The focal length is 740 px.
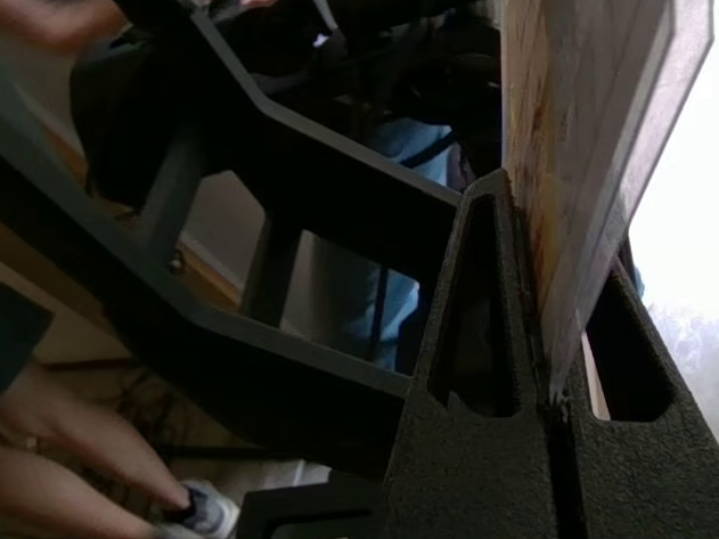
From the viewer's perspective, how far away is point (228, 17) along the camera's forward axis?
1.651 feet

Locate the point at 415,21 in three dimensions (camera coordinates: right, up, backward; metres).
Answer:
(0.037, 0.166, -0.484)

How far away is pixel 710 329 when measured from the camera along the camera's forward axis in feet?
4.472

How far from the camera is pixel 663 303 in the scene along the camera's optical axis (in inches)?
57.01

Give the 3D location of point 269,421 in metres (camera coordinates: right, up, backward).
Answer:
(-0.023, -0.040, -0.206)

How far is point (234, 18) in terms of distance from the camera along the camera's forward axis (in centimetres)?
50.2

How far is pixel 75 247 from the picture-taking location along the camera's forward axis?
0.159m

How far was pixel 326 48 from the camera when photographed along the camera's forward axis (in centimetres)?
52.4

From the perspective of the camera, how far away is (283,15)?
498 millimetres

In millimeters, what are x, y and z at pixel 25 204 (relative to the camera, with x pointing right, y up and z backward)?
(-64, 13, -151)

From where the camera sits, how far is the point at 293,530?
49.7 centimetres

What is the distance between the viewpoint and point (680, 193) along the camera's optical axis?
1571 mm
